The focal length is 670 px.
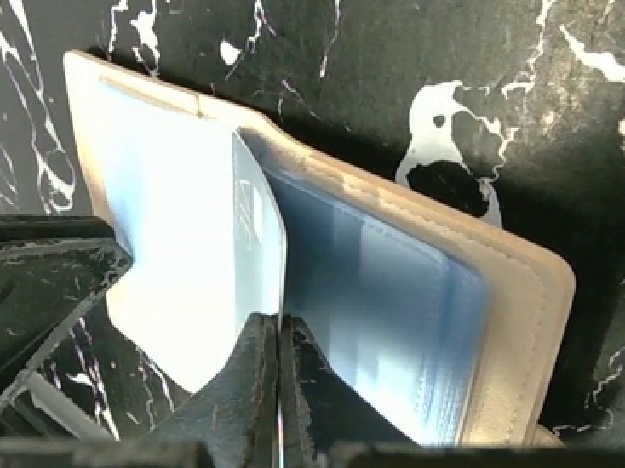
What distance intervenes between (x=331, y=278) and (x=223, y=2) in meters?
0.07

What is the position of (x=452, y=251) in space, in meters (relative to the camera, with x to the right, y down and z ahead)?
(0.027, 0.003, 0.131)

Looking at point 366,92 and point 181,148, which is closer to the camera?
point 366,92

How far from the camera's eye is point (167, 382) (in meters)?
0.24

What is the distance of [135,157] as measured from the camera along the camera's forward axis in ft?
0.64

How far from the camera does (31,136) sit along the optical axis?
0.784 ft

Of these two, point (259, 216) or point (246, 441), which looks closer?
point (246, 441)

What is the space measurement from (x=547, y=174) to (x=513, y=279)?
20 mm

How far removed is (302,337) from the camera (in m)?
0.13

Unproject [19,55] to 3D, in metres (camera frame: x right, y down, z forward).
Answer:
(-0.099, -0.060, 0.222)

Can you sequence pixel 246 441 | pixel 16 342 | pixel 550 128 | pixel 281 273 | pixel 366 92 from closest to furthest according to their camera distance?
pixel 246 441, pixel 550 128, pixel 366 92, pixel 281 273, pixel 16 342

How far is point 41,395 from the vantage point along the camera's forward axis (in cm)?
34.4

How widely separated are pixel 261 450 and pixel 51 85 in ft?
0.58

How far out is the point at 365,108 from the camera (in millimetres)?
139

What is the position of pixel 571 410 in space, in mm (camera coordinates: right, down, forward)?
(52, 36, 134)

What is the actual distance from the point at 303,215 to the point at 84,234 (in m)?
0.09

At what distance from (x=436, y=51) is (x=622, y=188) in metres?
0.04

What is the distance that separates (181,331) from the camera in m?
0.22

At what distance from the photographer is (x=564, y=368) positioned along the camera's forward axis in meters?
0.13

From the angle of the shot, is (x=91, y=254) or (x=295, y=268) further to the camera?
(x=91, y=254)

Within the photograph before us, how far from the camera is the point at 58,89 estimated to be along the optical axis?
0.21 meters

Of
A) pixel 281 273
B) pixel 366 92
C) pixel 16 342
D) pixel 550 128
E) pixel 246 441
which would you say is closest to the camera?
pixel 246 441

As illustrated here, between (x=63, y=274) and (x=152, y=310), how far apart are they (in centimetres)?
3.4
